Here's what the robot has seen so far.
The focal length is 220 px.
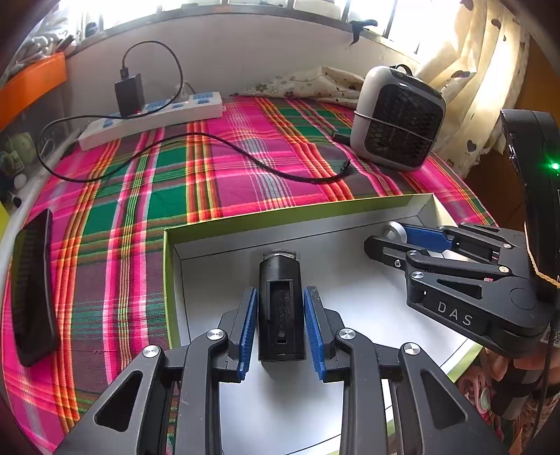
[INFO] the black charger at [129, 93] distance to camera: 21.0 cm
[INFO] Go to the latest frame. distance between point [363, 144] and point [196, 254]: 22.6 cm
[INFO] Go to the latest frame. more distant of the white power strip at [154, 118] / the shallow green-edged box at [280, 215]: The white power strip
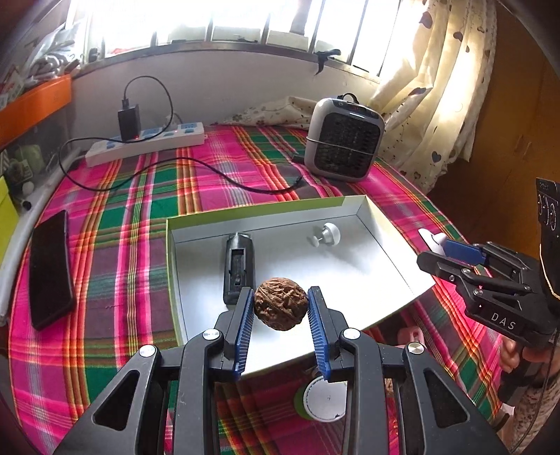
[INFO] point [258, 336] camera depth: 15.9 cm
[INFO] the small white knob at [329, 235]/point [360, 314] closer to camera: Point [360, 314]
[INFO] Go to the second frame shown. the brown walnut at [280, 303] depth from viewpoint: 10.5 cm
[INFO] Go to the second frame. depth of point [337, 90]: 52.5 cm
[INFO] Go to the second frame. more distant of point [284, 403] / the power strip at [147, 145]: The power strip at [147, 145]
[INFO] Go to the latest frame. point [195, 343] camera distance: 7.1 cm
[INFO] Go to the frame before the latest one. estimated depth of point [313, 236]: 16.7 cm
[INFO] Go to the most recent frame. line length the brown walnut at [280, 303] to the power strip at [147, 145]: 38.5 cm
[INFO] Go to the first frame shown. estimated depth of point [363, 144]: 23.4 cm
